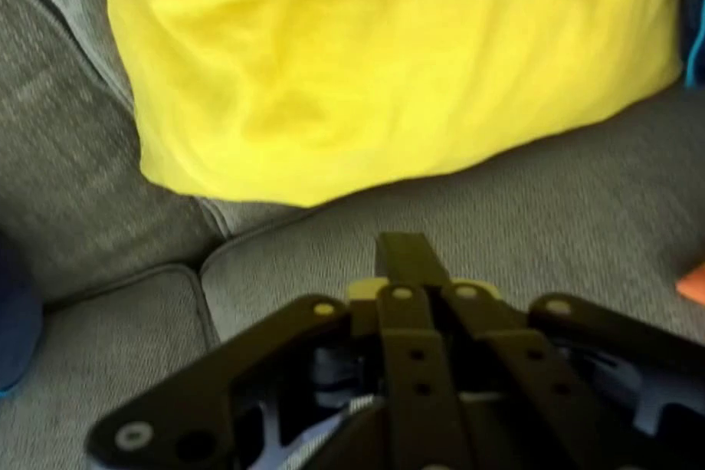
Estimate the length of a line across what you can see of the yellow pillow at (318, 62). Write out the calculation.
True span ~ 34.8 cm
Edge pixels: (122, 62), (680, 62)
Span in pixels = 680 - 122 = 558 px
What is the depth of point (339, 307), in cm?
12.0
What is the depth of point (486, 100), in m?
0.30
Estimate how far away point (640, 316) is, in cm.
34.0
